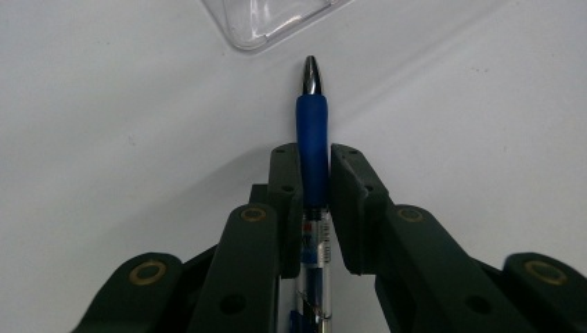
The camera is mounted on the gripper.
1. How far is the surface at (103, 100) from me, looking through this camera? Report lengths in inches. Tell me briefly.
4.3 inches, roughly.
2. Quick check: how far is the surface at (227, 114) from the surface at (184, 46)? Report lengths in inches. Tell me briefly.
That's roughly 1.2 inches.
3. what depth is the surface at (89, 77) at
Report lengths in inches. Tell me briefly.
Maybe 4.4 inches.
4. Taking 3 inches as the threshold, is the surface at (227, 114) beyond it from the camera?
yes
